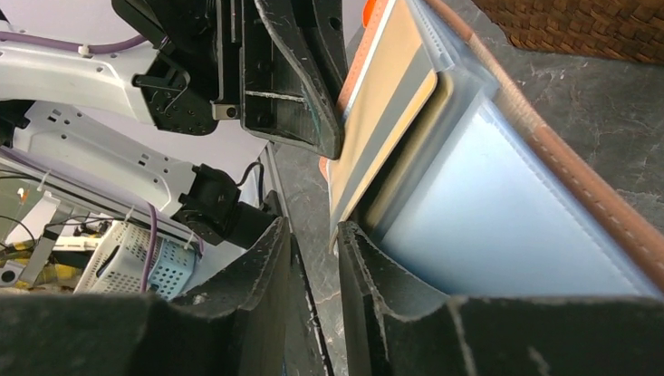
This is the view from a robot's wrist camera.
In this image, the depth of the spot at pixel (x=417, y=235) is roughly 5.1 inches.
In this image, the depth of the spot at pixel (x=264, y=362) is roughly 2.8 inches.
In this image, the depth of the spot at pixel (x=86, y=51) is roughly 13.1 inches.
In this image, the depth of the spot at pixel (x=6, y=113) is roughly 15.2 inches.
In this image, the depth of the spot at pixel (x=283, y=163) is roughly 28.1 inches.
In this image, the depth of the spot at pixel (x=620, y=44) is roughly 9.2 inches.
